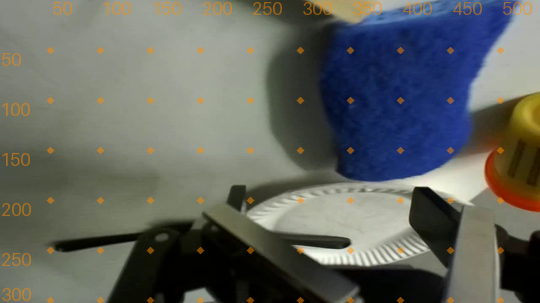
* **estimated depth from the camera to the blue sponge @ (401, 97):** 14.3 cm.
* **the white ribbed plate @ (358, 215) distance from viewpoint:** 30.7 cm.
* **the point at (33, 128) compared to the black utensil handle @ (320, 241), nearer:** The point at (33, 128).
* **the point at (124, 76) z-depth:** 14.7 cm.
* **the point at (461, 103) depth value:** 15.1 cm.
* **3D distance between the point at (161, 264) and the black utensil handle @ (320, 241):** 28.1 cm.
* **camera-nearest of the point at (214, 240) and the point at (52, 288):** The point at (214, 240).
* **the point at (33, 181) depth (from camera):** 21.9 cm.
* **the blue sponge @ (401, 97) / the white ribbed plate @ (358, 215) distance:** 18.9 cm.
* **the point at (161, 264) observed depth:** 8.9 cm.
